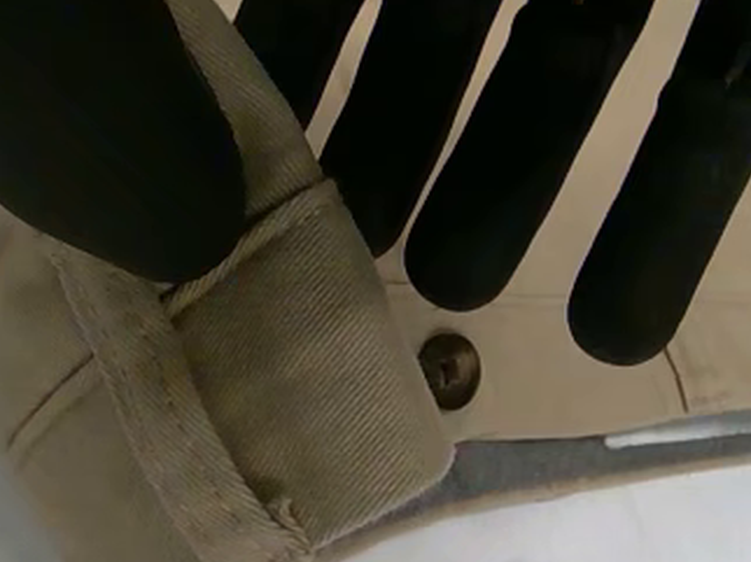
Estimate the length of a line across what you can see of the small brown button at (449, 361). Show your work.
Real size ~ 2.0 cm
Edge pixels: (438, 334), (467, 405)
Size in pixels = sqrt((467 - 438)**2 + (405 - 334)**2) = 77 px
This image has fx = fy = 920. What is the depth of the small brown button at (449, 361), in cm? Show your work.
Depth = focal length * real size / size in pixels = 920 * 2.0 / 77 = 23.9 cm
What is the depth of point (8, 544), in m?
0.17
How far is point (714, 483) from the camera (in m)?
0.28
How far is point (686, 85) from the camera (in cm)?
12.2
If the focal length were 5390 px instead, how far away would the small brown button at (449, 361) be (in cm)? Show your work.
Depth = focal length * real size / size in pixels = 5390 * 2.0 / 77 = 140.0 cm
